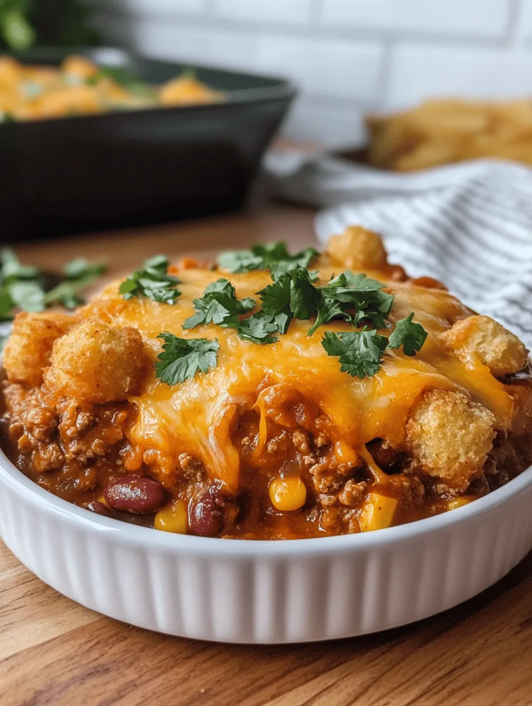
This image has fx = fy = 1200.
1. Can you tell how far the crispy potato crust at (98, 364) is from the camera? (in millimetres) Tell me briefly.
Somewhere near 302 mm.
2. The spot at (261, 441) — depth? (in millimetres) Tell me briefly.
299 mm from the camera.
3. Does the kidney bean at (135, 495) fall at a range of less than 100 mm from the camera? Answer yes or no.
no
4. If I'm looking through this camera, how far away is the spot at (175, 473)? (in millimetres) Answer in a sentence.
I'd estimate 301 mm.
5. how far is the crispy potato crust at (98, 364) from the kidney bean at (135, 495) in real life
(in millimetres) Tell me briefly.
Roughly 34 mm in a straight line.
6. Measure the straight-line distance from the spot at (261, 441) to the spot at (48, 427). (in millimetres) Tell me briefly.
roughly 59 mm
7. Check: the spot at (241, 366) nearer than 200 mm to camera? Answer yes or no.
no
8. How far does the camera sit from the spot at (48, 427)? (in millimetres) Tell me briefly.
Depth: 317 mm.
